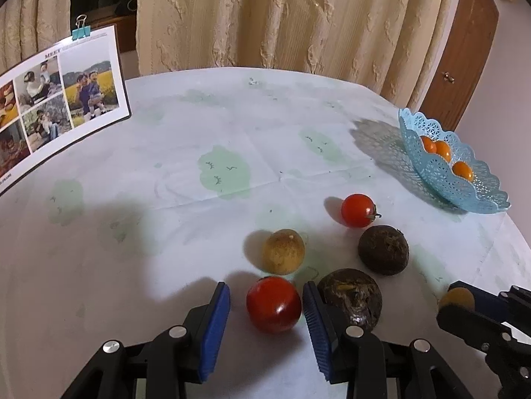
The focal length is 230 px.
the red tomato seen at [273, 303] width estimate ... 0.026 m
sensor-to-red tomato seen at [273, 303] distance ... 0.104 m
